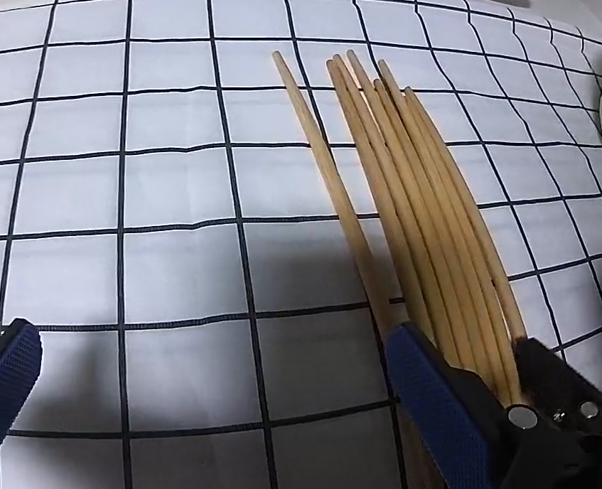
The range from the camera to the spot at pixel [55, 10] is 19.7 centimeters.
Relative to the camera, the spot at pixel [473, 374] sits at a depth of 9.1 centimeters.
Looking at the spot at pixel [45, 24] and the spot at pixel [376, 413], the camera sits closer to the spot at pixel [376, 413].
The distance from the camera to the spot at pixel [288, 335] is 15.5 centimeters.
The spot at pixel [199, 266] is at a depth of 15.9 centimeters.
